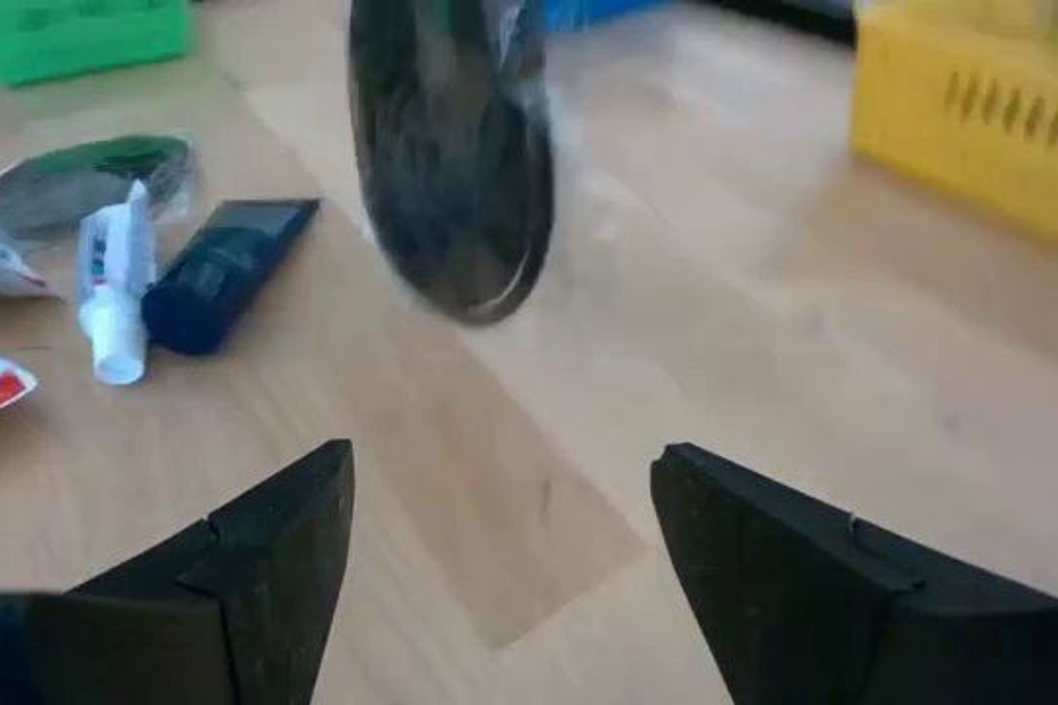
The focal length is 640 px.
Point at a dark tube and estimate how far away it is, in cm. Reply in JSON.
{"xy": [226, 271], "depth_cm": 22.0}
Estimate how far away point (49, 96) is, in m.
0.392
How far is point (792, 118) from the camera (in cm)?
30.2
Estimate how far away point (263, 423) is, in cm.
19.6
